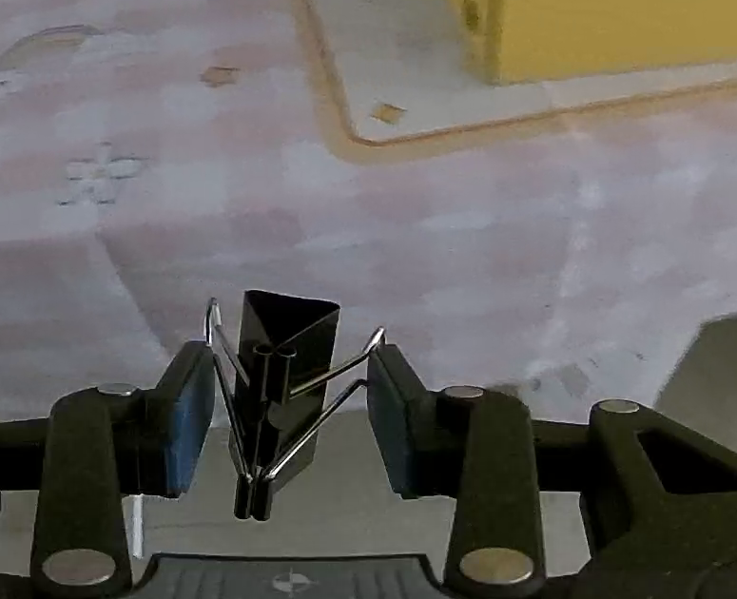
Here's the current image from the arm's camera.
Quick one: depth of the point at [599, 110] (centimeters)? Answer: 29.5 centimeters.
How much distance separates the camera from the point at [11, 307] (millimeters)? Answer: 293 millimeters.
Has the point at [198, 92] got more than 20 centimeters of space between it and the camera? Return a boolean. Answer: True
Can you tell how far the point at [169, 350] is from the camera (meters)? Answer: 0.338 meters.
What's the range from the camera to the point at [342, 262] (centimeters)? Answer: 29.9 centimeters.
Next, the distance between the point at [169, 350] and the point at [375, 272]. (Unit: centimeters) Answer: 11.0 centimeters.
